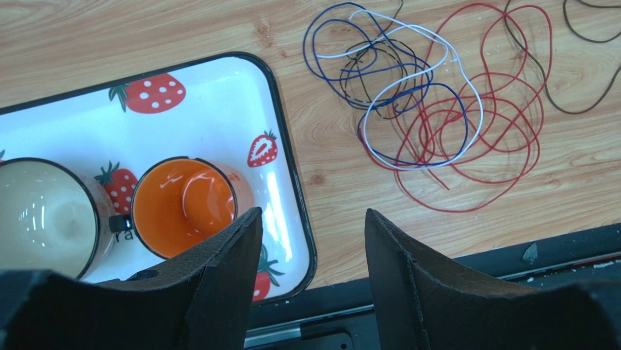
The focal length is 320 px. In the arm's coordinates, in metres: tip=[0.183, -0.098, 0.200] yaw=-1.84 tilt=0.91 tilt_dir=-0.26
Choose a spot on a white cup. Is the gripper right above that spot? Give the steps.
White cup: pixel (43, 215)
Where the gripper would land: (317, 201)
Offset right in the image ~ -0.288 m
Offset up in the image ~ -0.017 m
Image right, in the arm's axes = (cos(yaw), sin(yaw)) = (cos(-1.84), sin(-1.84)) = (-0.266, -0.964)
Image up, in the arm's axes = (-sin(yaw), cos(yaw)) = (0.964, -0.266)
Move = offset right * image right + offset up * image up = -0.288 * (-0.266, -0.964) + (-0.017) * (0.964, -0.266) = (0.060, 0.282) m
Goal = tip + move = (0.183, -0.098) + (0.060, 0.282) = (0.243, 0.184) m
Distance to move = sqrt(0.060**2 + 0.282**2) = 0.288 m
Lined up (within 0.02 m)? 0.288 >= 0.02, so no
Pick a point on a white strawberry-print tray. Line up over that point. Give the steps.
White strawberry-print tray: pixel (219, 95)
Where the gripper would land: (317, 201)
Offset right in the image ~ -0.108 m
Offset up in the image ~ 0.114 m
Image right, in the arm's axes = (cos(yaw), sin(yaw)) = (cos(-1.84), sin(-1.84)) = (-0.266, -0.964)
Image up, in the arm's axes = (-sin(yaw), cos(yaw)) = (0.964, -0.266)
Move = offset right * image right + offset up * image up = -0.108 * (-0.266, -0.964) + 0.114 * (0.964, -0.266) = (0.139, 0.074) m
Goal = tip + move = (0.183, -0.098) + (0.139, 0.074) = (0.322, -0.024) m
Distance to move = sqrt(0.139**2 + 0.074**2) = 0.157 m
Lined up before moving (within 0.02 m)? 0.157 >= 0.02, so no
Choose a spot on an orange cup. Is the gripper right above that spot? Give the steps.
Orange cup: pixel (182, 208)
Where the gripper would land: (317, 201)
Offset right in the image ~ -0.143 m
Offset up in the image ~ -0.008 m
Image right, in the arm's axes = (cos(yaw), sin(yaw)) = (cos(-1.84), sin(-1.84)) = (-0.266, -0.964)
Image up, in the arm's axes = (-sin(yaw), cos(yaw)) = (0.964, -0.266)
Move = offset right * image right + offset up * image up = -0.143 * (-0.266, -0.964) + (-0.008) * (0.964, -0.266) = (0.030, 0.140) m
Goal = tip + move = (0.183, -0.098) + (0.030, 0.140) = (0.213, 0.042) m
Distance to move = sqrt(0.030**2 + 0.140**2) = 0.143 m
Lined up (within 0.02 m)? 0.143 >= 0.02, so no
